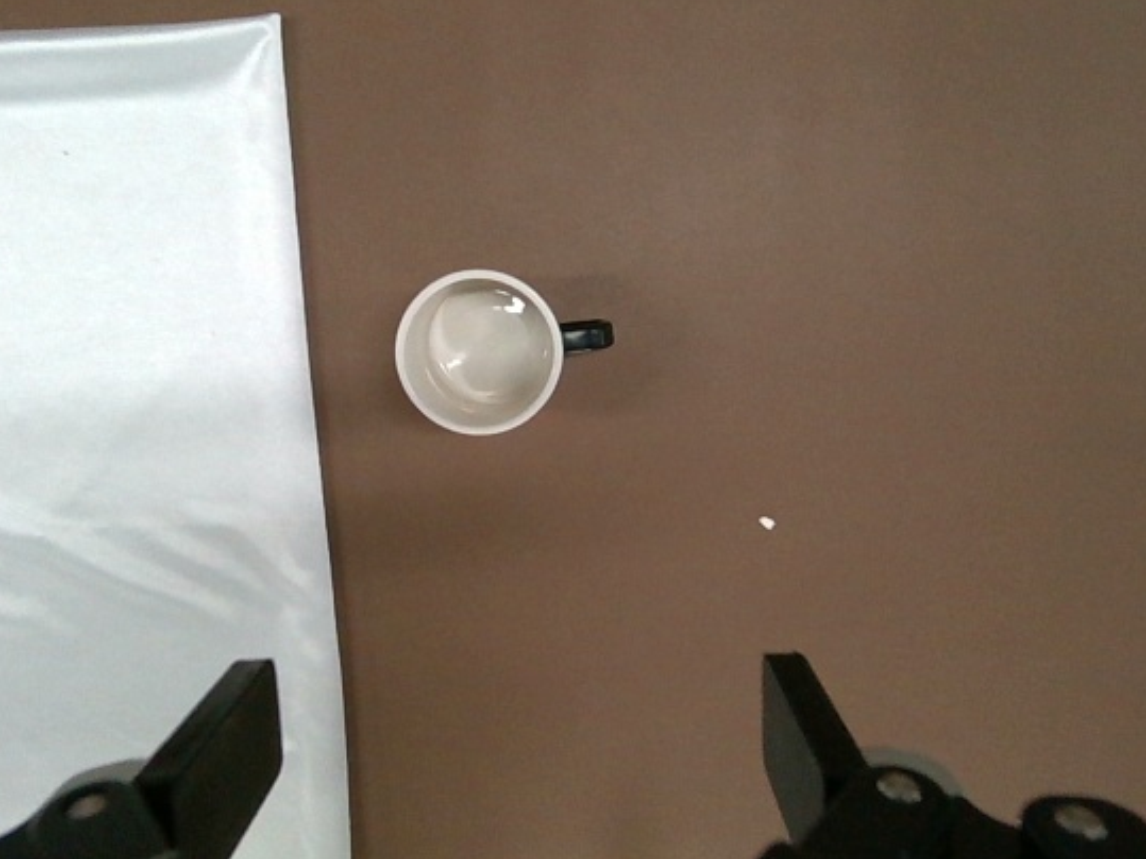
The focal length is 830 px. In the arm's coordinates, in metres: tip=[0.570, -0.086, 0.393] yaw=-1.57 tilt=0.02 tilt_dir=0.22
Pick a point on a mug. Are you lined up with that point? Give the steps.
Mug: at (477, 351)
Spot straight below the gripper: (558, 404)
Gap right in the image ≈ -0.053 m
Gap up in the image ≈ 0.037 m
Image right, in the arm's axes = (cos(yaw), sin(yaw)) = (cos(-1.57), sin(-1.57)) = (0.001, -1.000)
Image up, in the arm's axes = (-sin(yaw), cos(yaw)) = (1.000, 0.001)
Move = gap right × image right + gap up × image up = -0.053 × (0.001, -1.000) + 0.037 × (1.000, 0.001) = (0.037, 0.053) m
New position = tip + move = (0.570, -0.086) + (0.037, 0.053) = (0.607, -0.033) m
Distance to move = √(0.037² + 0.053²) = 0.065 m
Lined up (within 0.02 m)? 0.065 ≥ 0.02, so no
